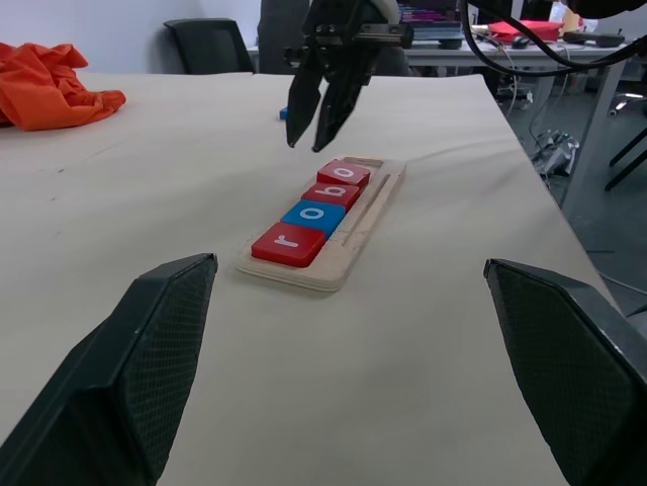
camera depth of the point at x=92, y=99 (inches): 18.5
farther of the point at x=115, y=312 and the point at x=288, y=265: point at x=288, y=265
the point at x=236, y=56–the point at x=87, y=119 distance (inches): 33.0
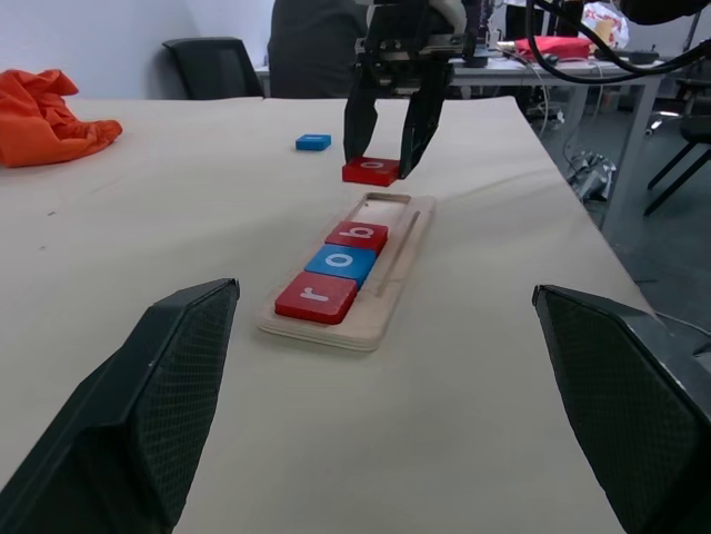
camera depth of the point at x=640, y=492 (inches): 2.6
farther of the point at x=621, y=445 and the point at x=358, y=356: point at x=358, y=356
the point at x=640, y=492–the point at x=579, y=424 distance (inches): 0.7
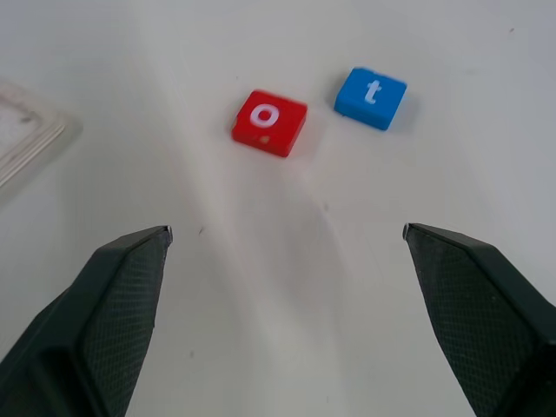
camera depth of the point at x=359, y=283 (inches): 5.7
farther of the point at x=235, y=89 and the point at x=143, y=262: point at x=235, y=89
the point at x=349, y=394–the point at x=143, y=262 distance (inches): 3.6
